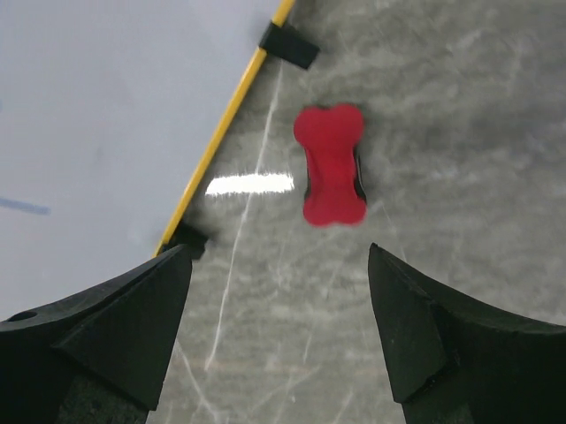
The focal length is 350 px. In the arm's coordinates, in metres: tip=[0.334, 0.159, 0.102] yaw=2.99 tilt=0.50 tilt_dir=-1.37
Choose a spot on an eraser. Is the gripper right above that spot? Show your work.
Eraser: pixel (332, 168)
Spot straight below the gripper: (304, 195)
Offset right in the image: about 0.016 m
Offset up in the image: about 0.019 m
Image right, in the arm's axes = (cos(yaw), sin(yaw)) = (cos(2.99), sin(2.99)) = (-0.989, 0.151)
Image up, in the arm's axes = (-sin(yaw), cos(yaw)) = (-0.151, -0.989)
Move = offset right * image right + offset up * image up = 0.016 * (-0.989, 0.151) + 0.019 * (-0.151, -0.989) = (-0.019, -0.016) m
Target = tip + move = (0.334, 0.159) + (-0.019, -0.016) = (0.315, 0.143) m
Distance to move = sqrt((-0.019)^2 + (-0.016)^2) = 0.025 m
Lined up (within 0.02 m)? 0.025 >= 0.02, so no
